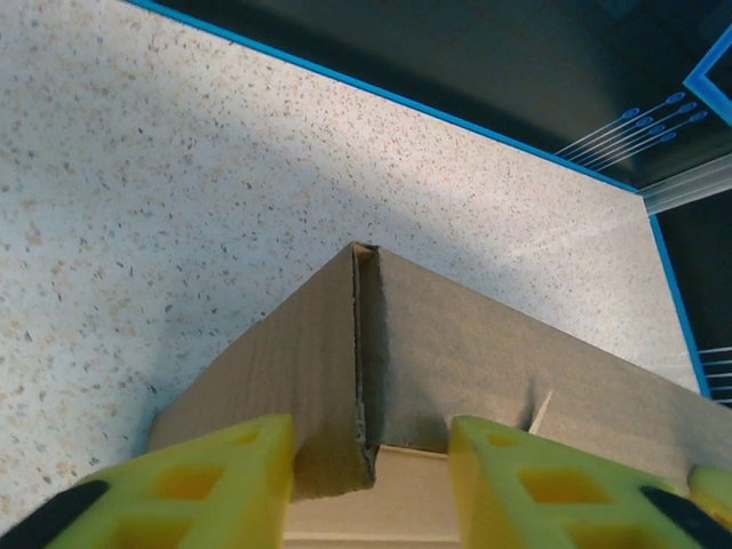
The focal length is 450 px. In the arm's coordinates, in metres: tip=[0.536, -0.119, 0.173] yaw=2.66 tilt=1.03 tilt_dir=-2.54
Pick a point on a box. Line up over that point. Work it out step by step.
Box: at (382, 349)
Spot straight below the gripper: (371, 437)
Error right in the image ~ -0.001 m
Error up in the image ~ 0.017 m
Image right, in the arm's axes = (cos(yaw), sin(yaw)) = (cos(2.66), sin(2.66)) = (-0.886, 0.463)
Image up, in the arm's axes = (-sin(yaw), cos(yaw)) = (-0.463, -0.886)
Move = error right * image right + error up * image up = -0.001 * (-0.886, 0.463) + 0.017 * (-0.463, -0.886) = (-0.007, -0.016) m
Target = tip + move = (0.536, -0.119) + (-0.007, -0.016) = (0.529, -0.135) m
Distance to move = sqrt((-0.007)**2 + (-0.016)**2) = 0.017 m
Lined up before moving (within 0.02 m)? 0.017 < 0.02, so yes
